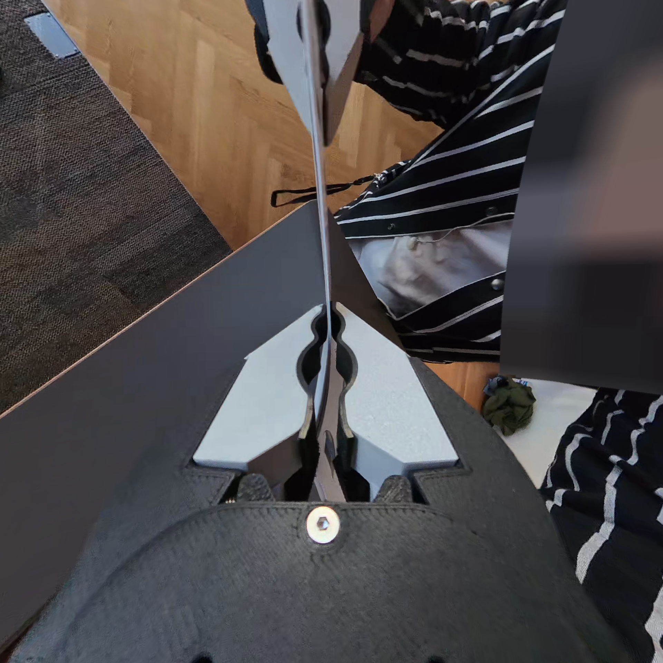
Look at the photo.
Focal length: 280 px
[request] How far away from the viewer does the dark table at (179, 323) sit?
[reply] approx. 30.3 centimetres
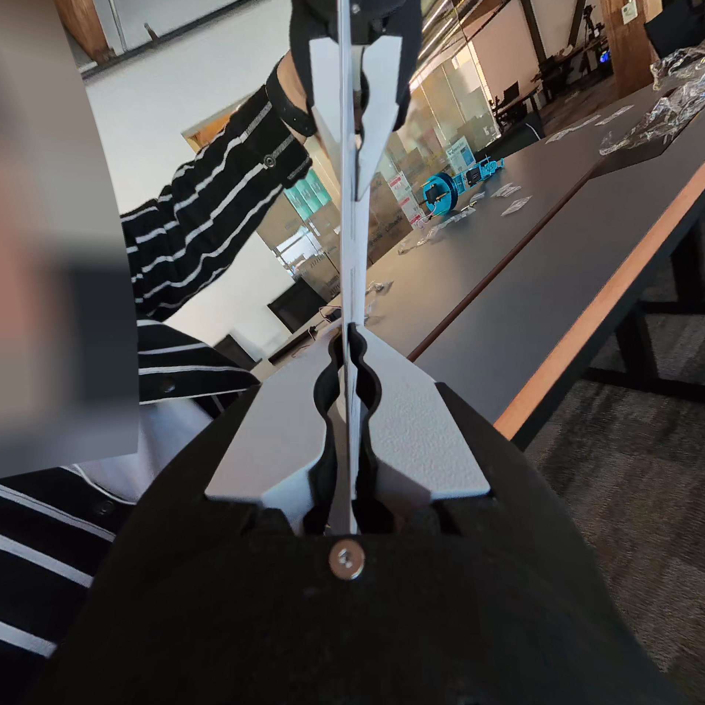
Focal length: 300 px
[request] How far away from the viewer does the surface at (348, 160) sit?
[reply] approx. 15.2 centimetres
